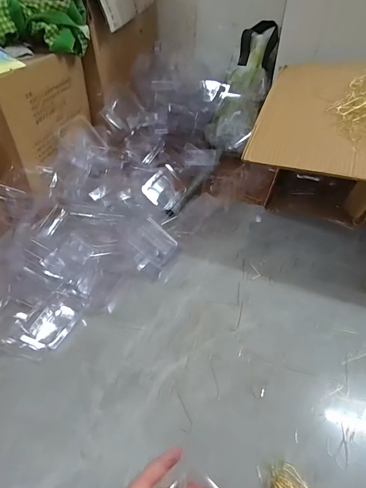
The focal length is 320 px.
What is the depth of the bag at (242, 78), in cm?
80.4
